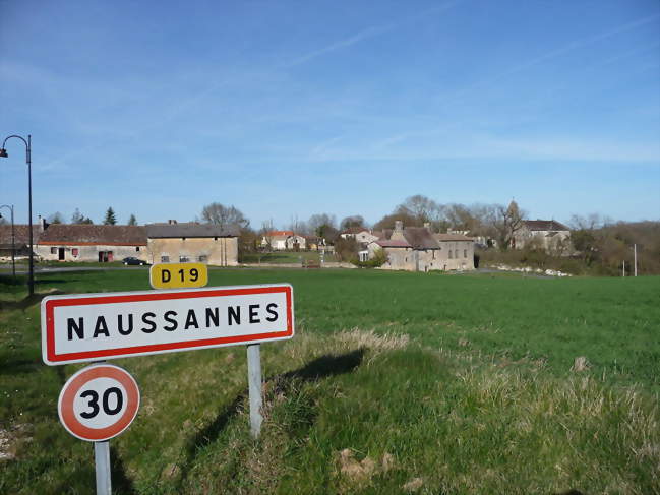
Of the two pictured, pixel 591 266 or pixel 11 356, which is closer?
pixel 11 356

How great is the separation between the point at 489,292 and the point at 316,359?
27184 mm

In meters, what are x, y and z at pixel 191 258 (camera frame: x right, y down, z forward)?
(-21.27, 1.74, 75.08)

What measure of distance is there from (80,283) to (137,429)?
112 ft

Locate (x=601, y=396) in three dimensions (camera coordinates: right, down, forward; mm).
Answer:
(2390, 1317, 4294)

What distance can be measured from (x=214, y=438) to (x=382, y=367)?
2002 mm

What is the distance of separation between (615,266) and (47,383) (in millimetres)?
78874

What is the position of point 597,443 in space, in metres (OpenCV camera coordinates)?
(1.98, 1.46, 3.62)

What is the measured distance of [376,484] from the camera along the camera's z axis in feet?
11.3

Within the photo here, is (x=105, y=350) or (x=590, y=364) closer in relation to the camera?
(x=105, y=350)

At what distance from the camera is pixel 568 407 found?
13.8 feet

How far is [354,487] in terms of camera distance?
348 cm

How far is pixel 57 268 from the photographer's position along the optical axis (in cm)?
6031

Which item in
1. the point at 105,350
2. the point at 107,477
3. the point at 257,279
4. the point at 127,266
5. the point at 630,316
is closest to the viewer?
the point at 107,477

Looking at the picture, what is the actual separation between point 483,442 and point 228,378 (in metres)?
3.87

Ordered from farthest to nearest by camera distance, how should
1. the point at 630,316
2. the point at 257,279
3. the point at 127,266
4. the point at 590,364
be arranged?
1. the point at 127,266
2. the point at 257,279
3. the point at 630,316
4. the point at 590,364

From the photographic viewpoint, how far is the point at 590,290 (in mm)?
31686

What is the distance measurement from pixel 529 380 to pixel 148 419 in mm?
4637

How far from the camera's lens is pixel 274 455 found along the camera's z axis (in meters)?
3.83

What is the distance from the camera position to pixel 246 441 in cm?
401

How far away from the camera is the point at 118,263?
77470mm

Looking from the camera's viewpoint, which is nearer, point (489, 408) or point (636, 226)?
point (489, 408)

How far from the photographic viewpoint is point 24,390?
318 inches
